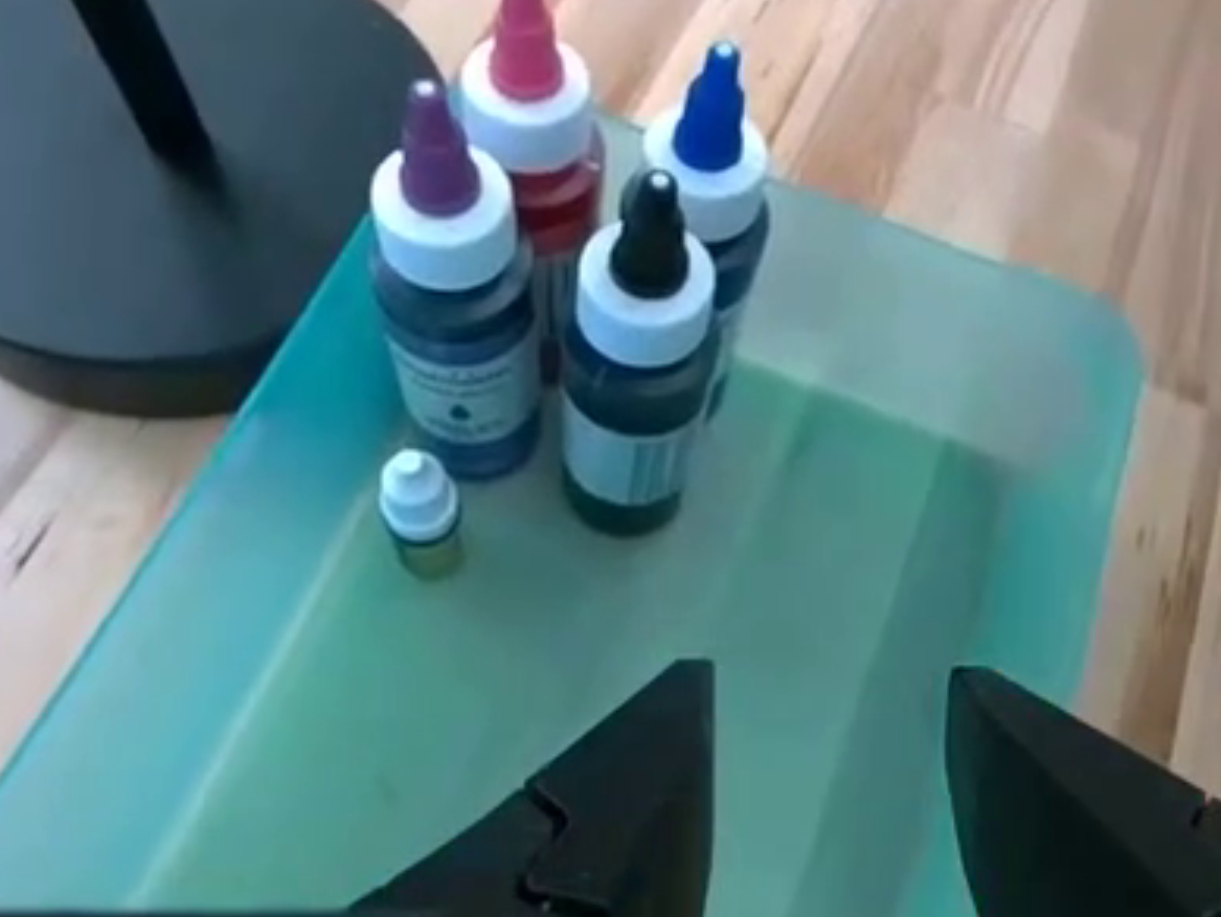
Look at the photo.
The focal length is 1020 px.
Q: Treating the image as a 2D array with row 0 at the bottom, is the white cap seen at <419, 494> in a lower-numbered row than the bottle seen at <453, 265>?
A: yes
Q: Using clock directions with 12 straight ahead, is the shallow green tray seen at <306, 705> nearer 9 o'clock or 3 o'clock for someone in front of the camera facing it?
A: 3 o'clock
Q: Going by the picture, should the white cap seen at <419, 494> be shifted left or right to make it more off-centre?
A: left
